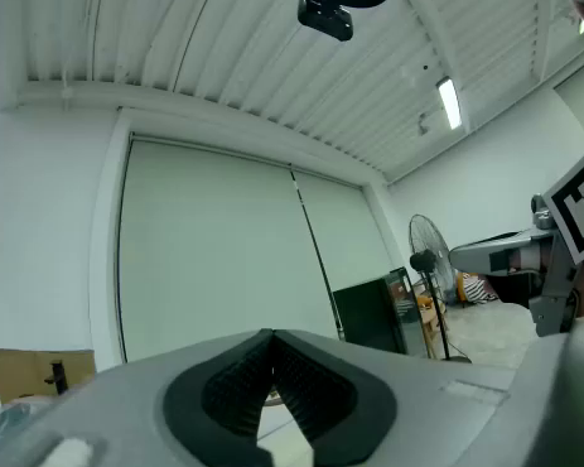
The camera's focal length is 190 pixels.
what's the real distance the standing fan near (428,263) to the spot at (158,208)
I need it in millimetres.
2188
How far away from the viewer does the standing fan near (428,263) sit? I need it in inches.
57.9
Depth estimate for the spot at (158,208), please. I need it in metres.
1.164
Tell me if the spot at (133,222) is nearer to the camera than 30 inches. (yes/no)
no
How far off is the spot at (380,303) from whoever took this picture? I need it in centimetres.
103.7
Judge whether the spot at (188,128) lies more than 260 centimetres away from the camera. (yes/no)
no
